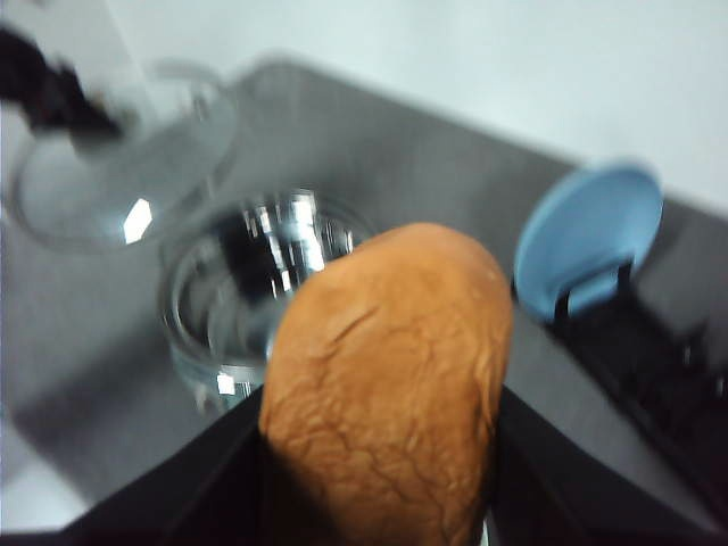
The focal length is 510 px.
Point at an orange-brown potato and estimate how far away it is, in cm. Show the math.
Pixel: (387, 364)
Endpoints: (266, 371), (497, 407)
Span in pixels = √((497 - 266)² + (407 - 371)²) = 234 px
True span ≈ 4.2 cm
Distance = focal length · true span / span in pixels = 510 · 4.2 / 234 = 9.2 cm
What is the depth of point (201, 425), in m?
0.59
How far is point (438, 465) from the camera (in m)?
0.09
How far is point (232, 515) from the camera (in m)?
0.09
